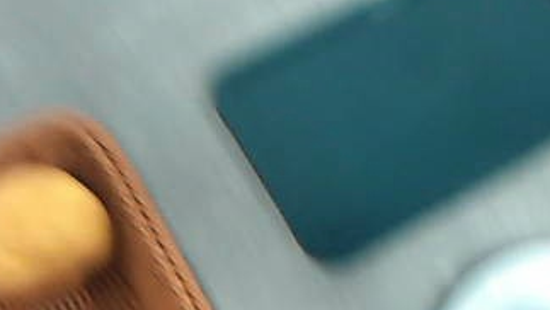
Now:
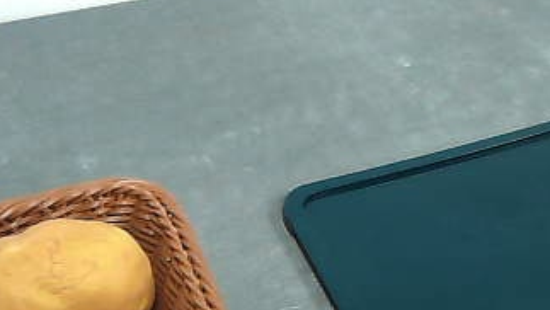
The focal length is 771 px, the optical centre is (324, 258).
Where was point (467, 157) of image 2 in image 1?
[385, 2]
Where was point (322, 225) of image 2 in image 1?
[251, 109]
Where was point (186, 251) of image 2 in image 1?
[129, 190]
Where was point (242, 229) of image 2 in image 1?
[175, 120]
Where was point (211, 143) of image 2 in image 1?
[127, 16]
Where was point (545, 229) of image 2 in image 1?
[461, 82]
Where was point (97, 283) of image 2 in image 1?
[59, 242]
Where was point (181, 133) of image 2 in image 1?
[93, 6]
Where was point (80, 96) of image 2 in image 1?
out of view
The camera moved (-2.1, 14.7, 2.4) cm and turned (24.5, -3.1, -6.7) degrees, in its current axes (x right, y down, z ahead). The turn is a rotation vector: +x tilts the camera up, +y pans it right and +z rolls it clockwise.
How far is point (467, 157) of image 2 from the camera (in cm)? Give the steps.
Match in image 1: (385, 2)
Lens distortion: small
Corrected for the turn = (385, 2) rotated by (-24.5, 3.1, 6.7) degrees = (433, 351)
Parallax in y = 351 - 157 = 194 px
Pixels from centre = 351 - 258 = 93 px
Depth = (focal length * move down - pixels from centre * move ahead) / parallax = (771 * 14.7 - 93 * 2.4) / 194 = (11333.7 - 223.2) / 194 = 11110.5 / 194 = 57.3 cm
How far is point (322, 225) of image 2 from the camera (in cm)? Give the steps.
Match in image 1: (251, 109)
Lens distortion: small
Corrected for the turn = (251, 109) rotated by (-24.5, 3.1, 6.7) degrees = (291, 438)
Parallax in y = 438 - 225 = 213 px
Pixels from centre = 438 - 258 = 180 px
Depth = (focal length * move down - pixels from centre * move ahead) / parallax = (771 * 14.7 - 180 * 2.4) / 213 = (11333.7 - 432) / 213 = 10901.7 / 213 = 51.2 cm
